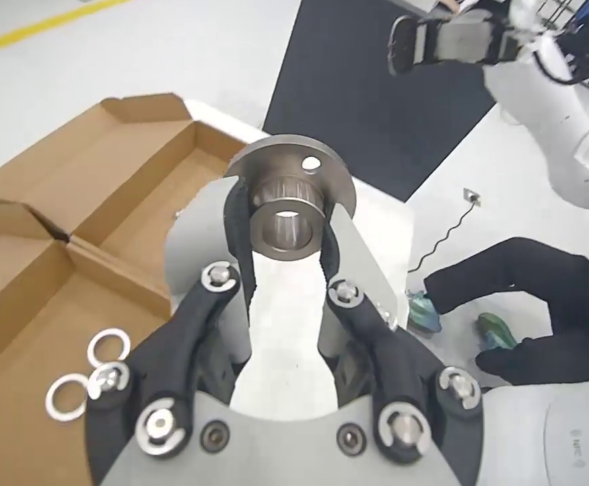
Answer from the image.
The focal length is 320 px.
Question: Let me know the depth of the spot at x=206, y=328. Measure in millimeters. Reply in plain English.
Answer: Its depth is about 84 millimetres.

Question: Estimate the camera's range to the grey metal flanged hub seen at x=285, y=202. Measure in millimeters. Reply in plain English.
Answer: 122 millimetres.

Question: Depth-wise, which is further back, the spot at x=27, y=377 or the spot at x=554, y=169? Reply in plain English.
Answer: The spot at x=554, y=169, I'd say.

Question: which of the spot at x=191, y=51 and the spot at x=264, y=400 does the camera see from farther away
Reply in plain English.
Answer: The spot at x=191, y=51 is the farther one.

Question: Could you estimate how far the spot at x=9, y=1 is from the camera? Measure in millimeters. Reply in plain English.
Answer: About 1763 millimetres from the camera.

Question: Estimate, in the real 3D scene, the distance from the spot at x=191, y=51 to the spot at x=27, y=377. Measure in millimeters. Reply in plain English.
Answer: 2297 millimetres or so.

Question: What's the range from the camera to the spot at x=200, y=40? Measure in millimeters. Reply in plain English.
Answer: Looks like 2187 millimetres.

